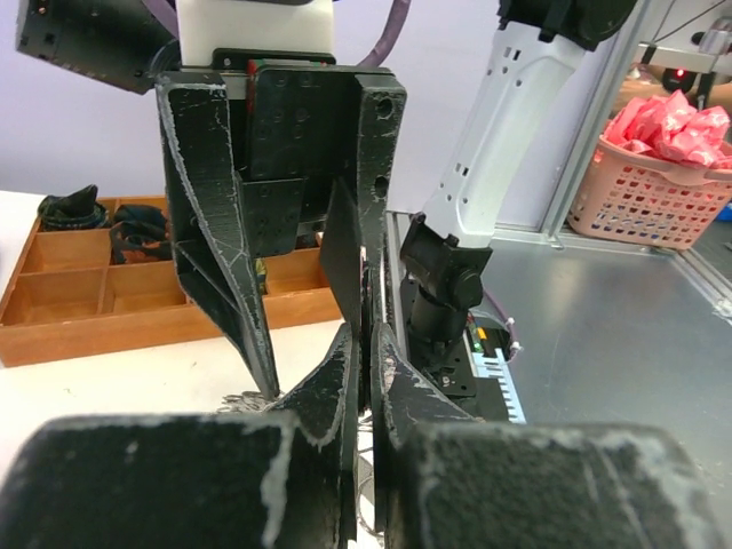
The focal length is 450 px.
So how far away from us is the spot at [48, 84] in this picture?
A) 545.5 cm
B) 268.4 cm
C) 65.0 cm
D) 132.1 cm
C)
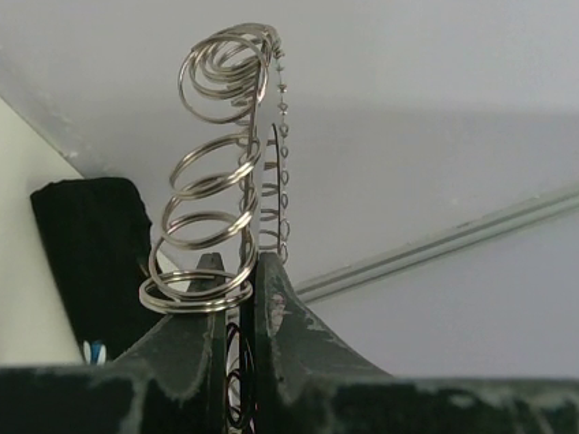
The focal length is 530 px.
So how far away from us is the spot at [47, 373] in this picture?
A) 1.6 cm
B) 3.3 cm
B)
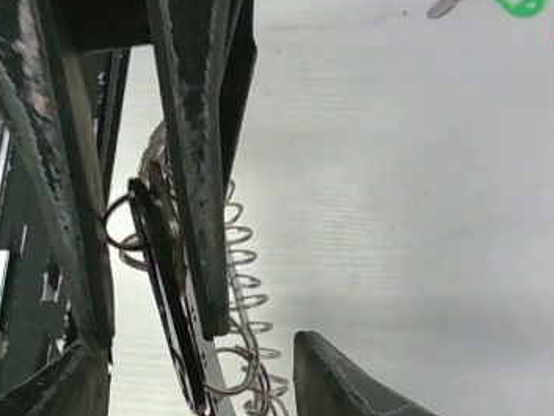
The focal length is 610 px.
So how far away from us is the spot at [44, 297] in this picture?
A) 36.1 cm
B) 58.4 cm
A)
